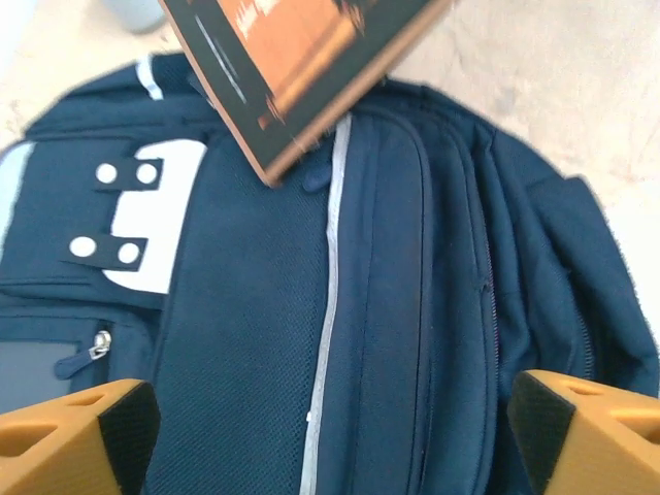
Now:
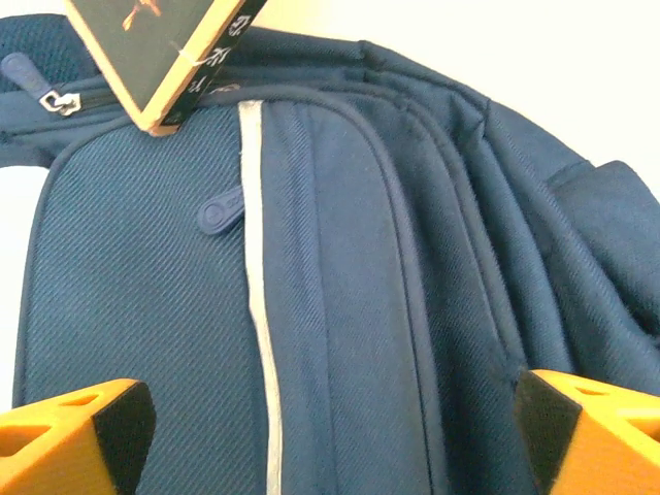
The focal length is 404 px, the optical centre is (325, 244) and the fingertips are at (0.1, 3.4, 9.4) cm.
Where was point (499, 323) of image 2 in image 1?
[478, 257]
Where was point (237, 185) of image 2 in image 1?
[332, 164]
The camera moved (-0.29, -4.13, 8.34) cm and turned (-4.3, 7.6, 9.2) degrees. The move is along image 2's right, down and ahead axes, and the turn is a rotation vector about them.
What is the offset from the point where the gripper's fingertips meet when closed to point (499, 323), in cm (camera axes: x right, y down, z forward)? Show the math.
In image 1: (478, 257)
Lens distortion: small
Without the rotation = (478, 257) rotated by (4.3, -7.6, -9.2) degrees = (418, 207)
Disparity in y = 207 - 323 = -116 px
Pixels from centre = 207 - 244 = -37 px
Depth = (focal length × move down - pixels from centre × move ahead) / disparity = (404 × (-4.13) - (-37) × 8.34) / (-116) = (-1668.52 - (-308.58)) / (-116) = -1359.94 / (-116) = 11.7 cm
Right of the camera = (x - centre x) × depth / focal length = (499 - 325) × 11.7 / 404 = 5.0 cm
Down from the camera = (y - centre y) × depth / focal length = (323 - 244) × 11.7 / 404 = 2.3 cm
From the fingertips = (right, down, depth) - fingertips = (5.0, 2.3, 11.7) - (0.1, 3.4, 9.4) = (4.9, -1.1, 2.3) cm
Is that point where the fingertips would close? no
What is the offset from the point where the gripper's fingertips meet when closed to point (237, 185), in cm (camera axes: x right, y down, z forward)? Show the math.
In image 1: (332, 164)
Lens distortion: small
Without the rotation = (332, 164) rotated by (4.3, -7.6, -9.2) degrees = (262, 135)
Disparity in y = 135 - 185 = -50 px
Pixels from centre = 135 - 244 = -109 px
Depth = (focal length × move down - pixels from centre × move ahead) / disparity = (404 × (-4.13) - (-109) × 8.34) / (-50) = (-1668.52 - (-909.06)) / (-50) = -759.46 / (-50) = 15.2 cm
Right of the camera = (x - centre x) × depth / focal length = (237 - 325) × 15.2 / 404 = -3.3 cm
Down from the camera = (y - centre y) × depth / focal length = (185 - 244) × 15.2 / 404 = -2.2 cm
From the fingertips = (right, down, depth) - fingertips = (-3.3, -2.2, 15.2) - (0.1, 3.4, 9.4) = (-3.4, -5.6, 5.8) cm
Is that point where the fingertips would close? no
